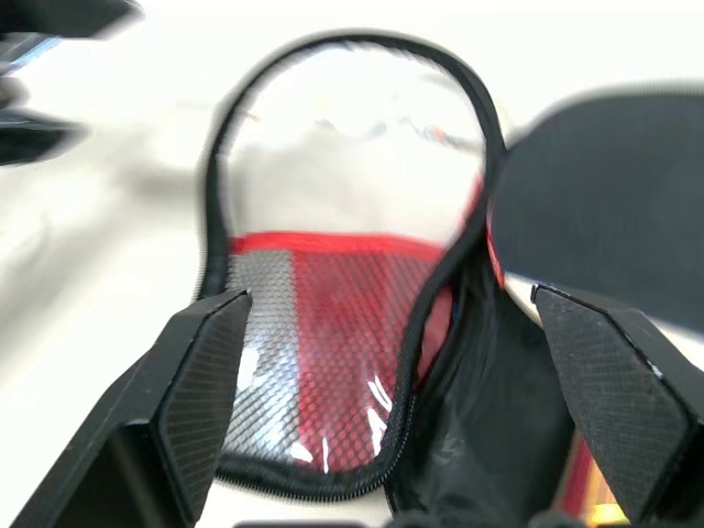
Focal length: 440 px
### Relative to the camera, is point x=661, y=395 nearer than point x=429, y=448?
yep

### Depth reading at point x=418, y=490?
The depth is 0.181m.

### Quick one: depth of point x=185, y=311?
Its depth is about 0.082m.

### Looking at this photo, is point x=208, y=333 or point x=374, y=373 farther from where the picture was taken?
I'd go with point x=374, y=373.

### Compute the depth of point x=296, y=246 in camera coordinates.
Depth: 0.244m.

